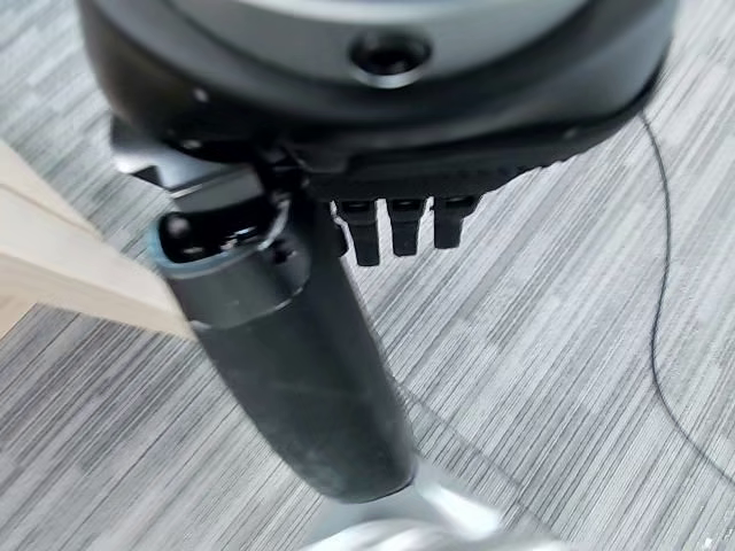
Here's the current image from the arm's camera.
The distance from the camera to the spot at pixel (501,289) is 59.5 cm.
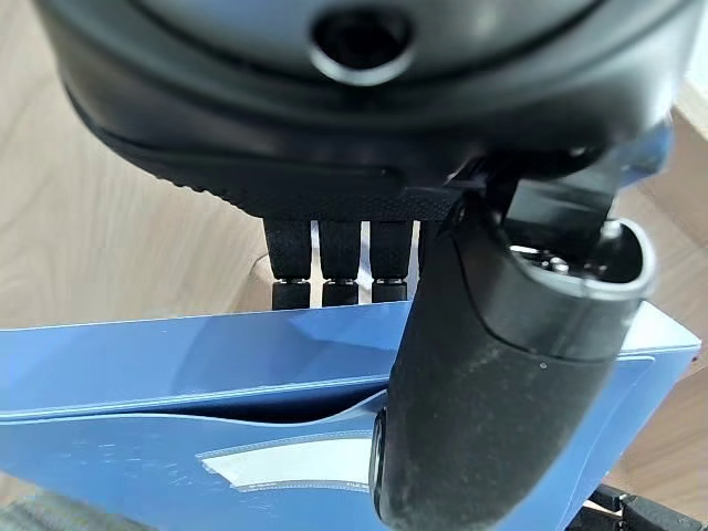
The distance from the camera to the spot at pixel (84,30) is 4.2 cm.
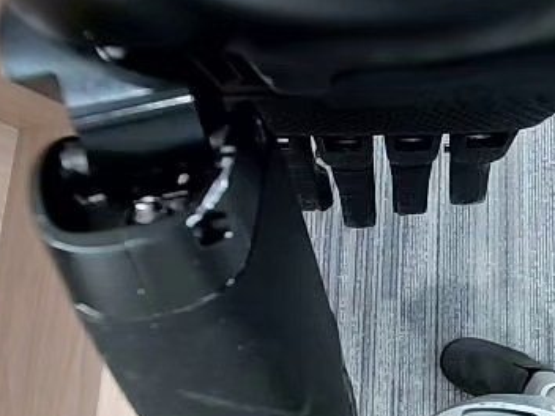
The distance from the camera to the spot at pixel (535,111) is 6.7 cm.
